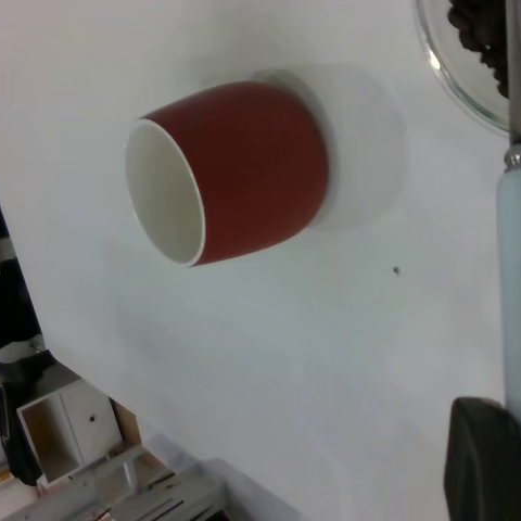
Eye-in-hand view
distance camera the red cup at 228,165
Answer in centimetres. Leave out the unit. 32.3
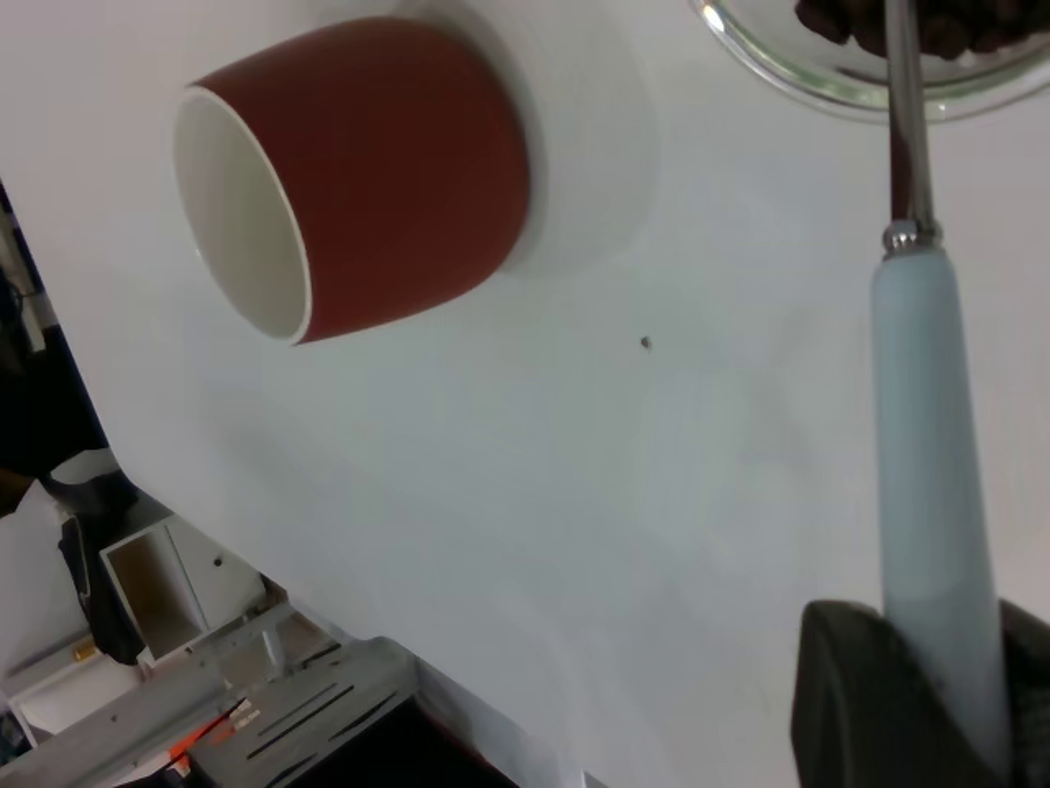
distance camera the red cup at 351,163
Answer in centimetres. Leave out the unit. 28.1
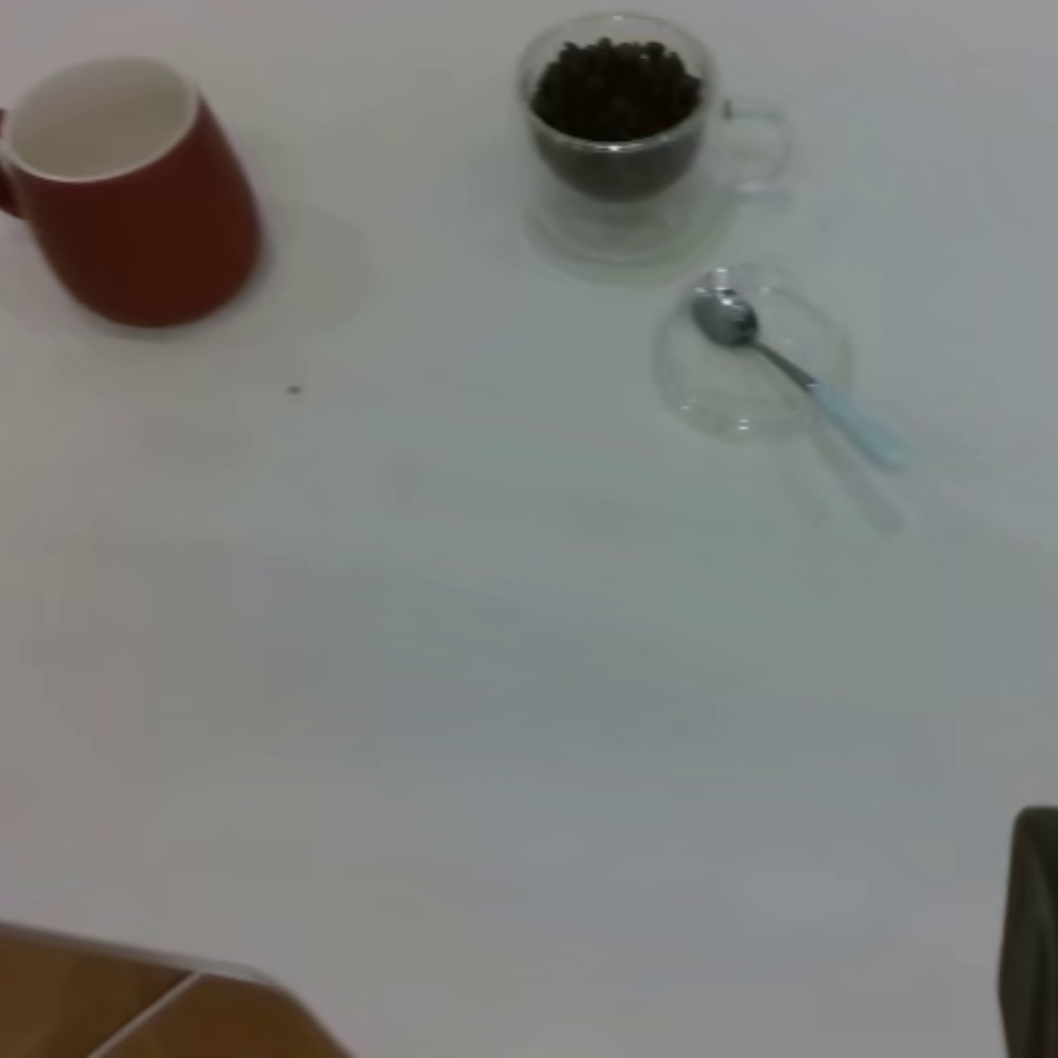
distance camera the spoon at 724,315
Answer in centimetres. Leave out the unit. 60.0
